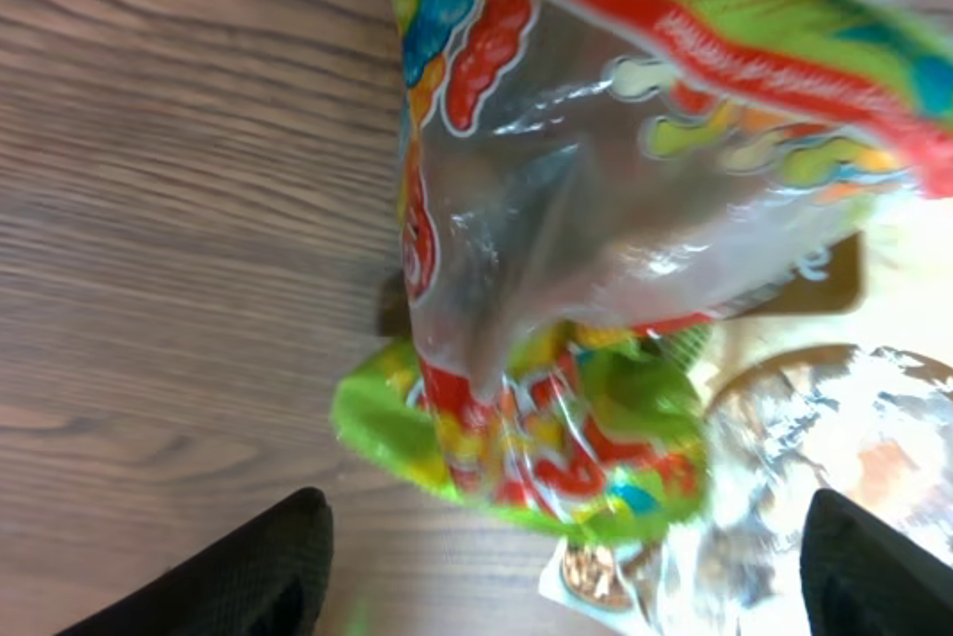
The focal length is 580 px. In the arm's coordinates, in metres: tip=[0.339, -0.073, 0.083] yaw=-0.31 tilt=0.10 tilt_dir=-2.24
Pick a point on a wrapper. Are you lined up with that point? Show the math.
Wrapper: at (656, 139)
Where the gripper would land: (559, 416)
Offset right in the picture ≈ 0.014 m
Offset up in the picture ≈ 0.055 m
Picture right, in the arm's axes = (cos(yaw), sin(yaw)) = (cos(-0.31), sin(-0.31)) = (0.952, -0.305)
Picture up, in the arm's axes = (-sin(yaw), cos(yaw)) = (0.305, 0.952)
Move = offset right × picture right + offset up × picture up = 0.014 × (0.952, -0.305) + 0.055 × (0.305, 0.952) = (0.030, 0.048) m
Target = tip + move = (0.339, -0.073) + (0.030, 0.048) = (0.369, -0.025) m
Length of the move = √(0.030² + 0.048²) = 0.057 m
Lined up (within 0.02 m)? 0.057 ≥ 0.02, so no
